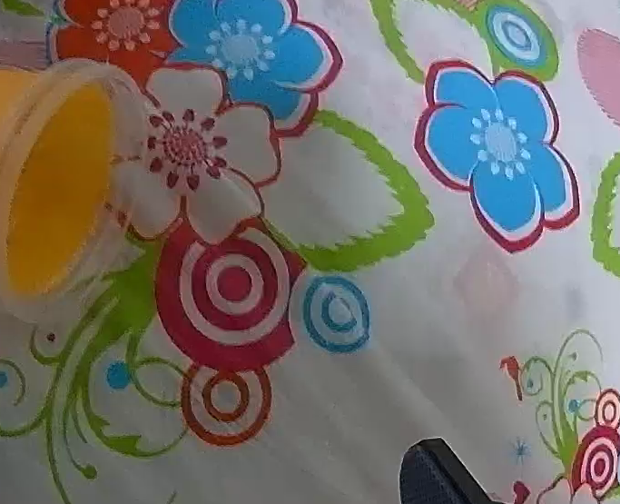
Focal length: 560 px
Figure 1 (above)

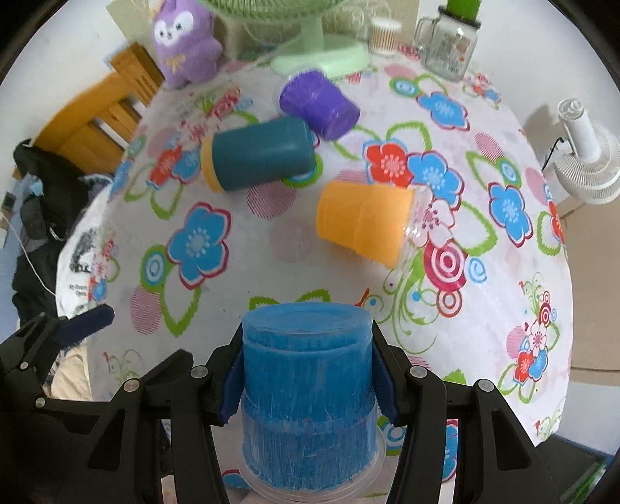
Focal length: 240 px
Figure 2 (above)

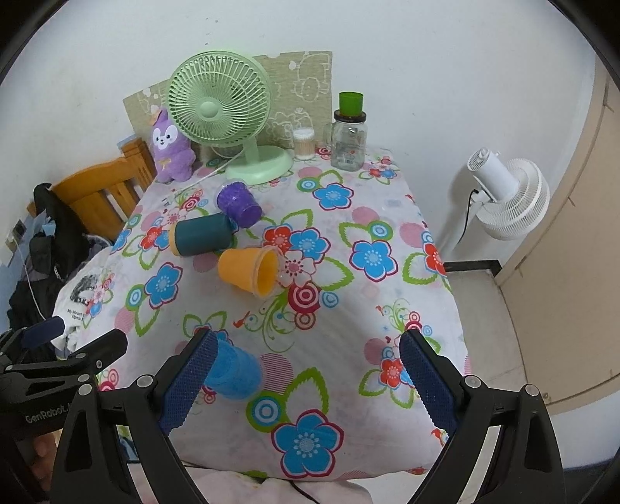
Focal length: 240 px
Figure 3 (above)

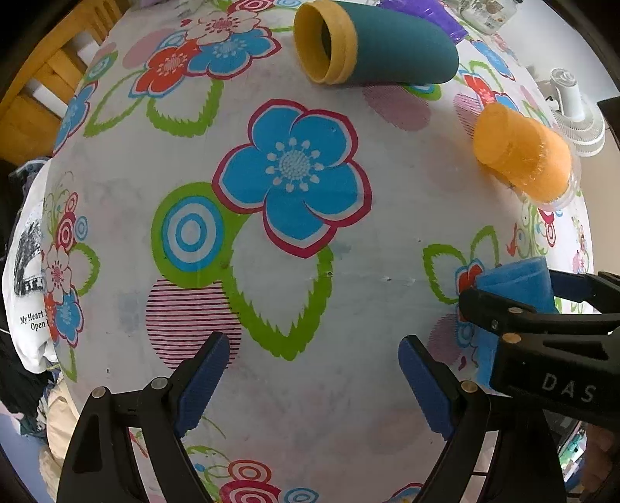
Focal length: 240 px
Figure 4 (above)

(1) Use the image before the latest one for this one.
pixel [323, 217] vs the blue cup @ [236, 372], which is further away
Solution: pixel [323, 217]
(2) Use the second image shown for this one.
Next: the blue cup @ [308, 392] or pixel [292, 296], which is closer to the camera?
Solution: blue cup @ [308, 392]
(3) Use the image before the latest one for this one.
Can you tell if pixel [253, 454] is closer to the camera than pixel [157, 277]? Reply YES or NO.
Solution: YES.
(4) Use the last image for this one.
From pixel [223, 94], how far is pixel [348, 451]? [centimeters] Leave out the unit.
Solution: 25.0
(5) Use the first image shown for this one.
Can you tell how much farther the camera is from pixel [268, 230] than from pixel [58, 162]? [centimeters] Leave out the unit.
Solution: 3.5
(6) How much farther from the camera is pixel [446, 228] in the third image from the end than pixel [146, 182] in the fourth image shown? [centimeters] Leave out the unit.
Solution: 10.5
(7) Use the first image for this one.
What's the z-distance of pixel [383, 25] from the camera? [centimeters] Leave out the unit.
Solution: 23.2
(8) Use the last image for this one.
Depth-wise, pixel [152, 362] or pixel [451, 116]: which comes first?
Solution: pixel [152, 362]
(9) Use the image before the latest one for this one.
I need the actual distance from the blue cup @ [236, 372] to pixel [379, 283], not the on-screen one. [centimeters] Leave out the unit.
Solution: 24.2
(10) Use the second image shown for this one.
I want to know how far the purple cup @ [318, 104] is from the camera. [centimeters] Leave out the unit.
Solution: 20.7
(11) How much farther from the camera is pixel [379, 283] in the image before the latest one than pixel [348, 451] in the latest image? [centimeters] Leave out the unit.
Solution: 23.2
